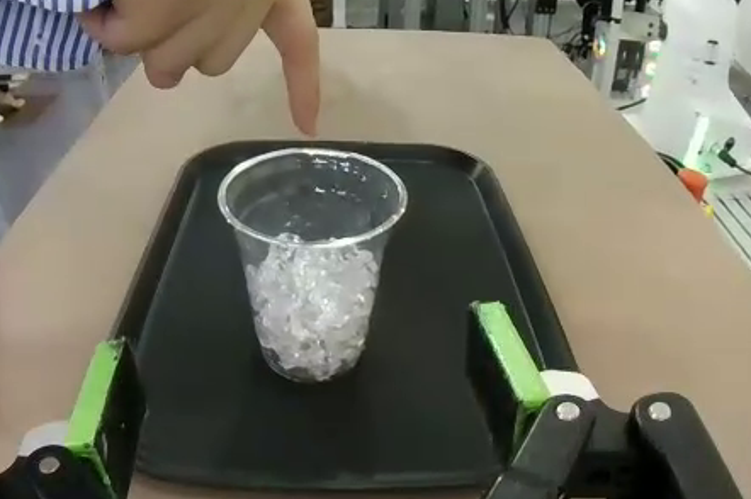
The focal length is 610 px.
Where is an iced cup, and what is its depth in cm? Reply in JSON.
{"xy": [313, 265], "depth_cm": 28.4}
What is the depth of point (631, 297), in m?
0.385
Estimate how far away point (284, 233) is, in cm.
33.7
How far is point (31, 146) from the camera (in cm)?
251.0
